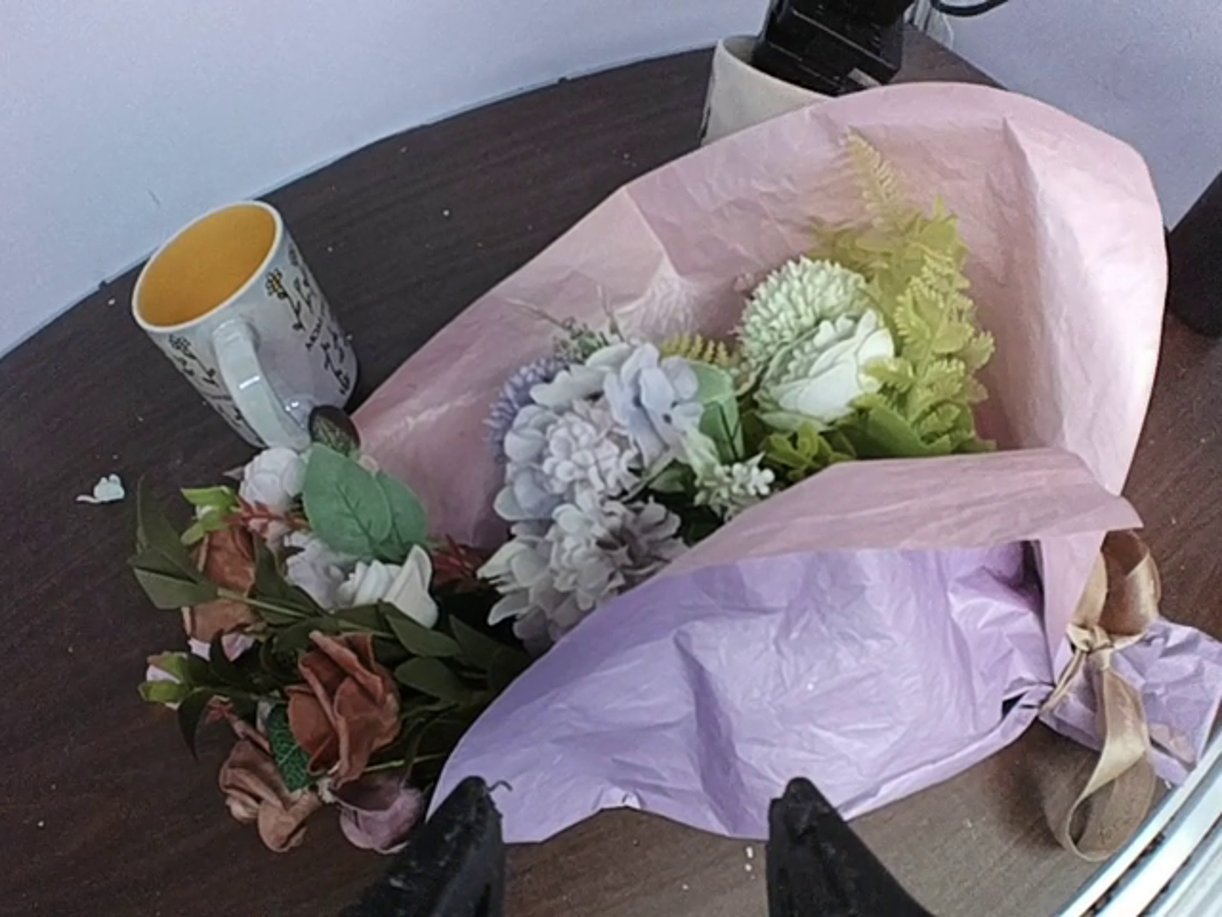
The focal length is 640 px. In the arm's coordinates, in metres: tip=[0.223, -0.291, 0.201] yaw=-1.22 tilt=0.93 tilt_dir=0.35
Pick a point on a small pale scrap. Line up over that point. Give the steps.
Small pale scrap: at (107, 491)
Going straight down, the gripper lands at: (630, 805)
Error right in the picture ≈ -0.340 m
Error up in the picture ≈ 0.149 m
Picture right, in the arm's axes = (cos(yaw), sin(yaw)) = (cos(-1.22), sin(-1.22)) = (0.344, -0.939)
Picture up, in the arm's axes = (-sin(yaw), cos(yaw)) = (0.939, 0.344)
Move = error right * picture right + error up * picture up = -0.340 * (0.344, -0.939) + 0.149 * (0.939, 0.344) = (0.023, 0.371) m
Goal = tip + move = (0.223, -0.291) + (0.023, 0.371) = (0.246, 0.080) m
Distance to move = sqrt(0.023^2 + 0.371^2) = 0.372 m
Lined up already (within 0.02 m)? 0.372 >= 0.02, so no
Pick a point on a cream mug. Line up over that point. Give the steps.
Cream mug: at (260, 342)
Going straight down, the gripper lands at: (630, 805)
Error right in the picture ≈ -0.174 m
Error up in the picture ≈ 0.184 m
Picture right, in the arm's axes = (cos(yaw), sin(yaw)) = (cos(-1.22), sin(-1.22)) = (0.344, -0.939)
Picture up, in the arm's axes = (-sin(yaw), cos(yaw)) = (0.939, 0.344)
Move = error right * picture right + error up * picture up = -0.174 * (0.344, -0.939) + 0.184 * (0.939, 0.344) = (0.113, 0.227) m
Goal = tip + move = (0.223, -0.291) + (0.113, 0.227) = (0.336, -0.064) m
Distance to move = sqrt(0.113^2 + 0.227^2) = 0.254 m
Lined up already (within 0.02 m)? 0.254 >= 0.02, so no
